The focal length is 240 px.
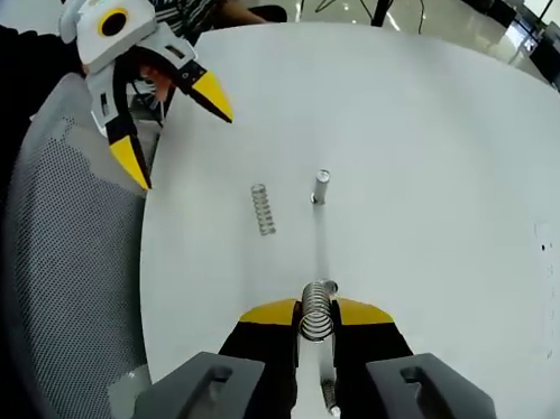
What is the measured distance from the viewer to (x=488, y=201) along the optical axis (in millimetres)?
233

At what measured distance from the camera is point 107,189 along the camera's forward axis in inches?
9.23

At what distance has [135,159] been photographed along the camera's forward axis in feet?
0.513

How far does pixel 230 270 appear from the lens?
0.233m

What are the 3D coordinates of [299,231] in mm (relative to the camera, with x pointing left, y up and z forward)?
(-19, -22, 241)

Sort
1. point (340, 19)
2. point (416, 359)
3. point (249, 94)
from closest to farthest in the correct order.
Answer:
1. point (416, 359)
2. point (249, 94)
3. point (340, 19)

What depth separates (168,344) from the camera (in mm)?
210

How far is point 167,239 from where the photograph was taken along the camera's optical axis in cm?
24.7

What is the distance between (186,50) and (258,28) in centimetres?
29.4

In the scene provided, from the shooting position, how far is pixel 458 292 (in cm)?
20.3

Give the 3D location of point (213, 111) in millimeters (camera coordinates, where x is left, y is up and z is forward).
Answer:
(55, 78, 177)

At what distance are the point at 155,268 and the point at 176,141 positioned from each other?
16.3 cm

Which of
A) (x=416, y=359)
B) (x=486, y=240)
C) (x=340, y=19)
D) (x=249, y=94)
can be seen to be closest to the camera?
(x=416, y=359)

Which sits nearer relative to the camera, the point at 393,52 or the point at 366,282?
the point at 366,282

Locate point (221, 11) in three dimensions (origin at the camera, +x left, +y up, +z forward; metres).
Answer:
(0.232, 0.686, 0.604)

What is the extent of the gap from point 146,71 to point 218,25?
2.225ft

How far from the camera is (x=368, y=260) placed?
0.226 metres

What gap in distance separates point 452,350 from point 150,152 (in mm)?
452

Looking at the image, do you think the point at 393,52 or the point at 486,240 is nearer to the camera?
the point at 486,240

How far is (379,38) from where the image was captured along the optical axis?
13.43 inches

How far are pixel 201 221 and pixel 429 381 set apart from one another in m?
0.246

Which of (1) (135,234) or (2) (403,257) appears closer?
(2) (403,257)

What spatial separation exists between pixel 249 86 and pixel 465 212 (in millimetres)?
340
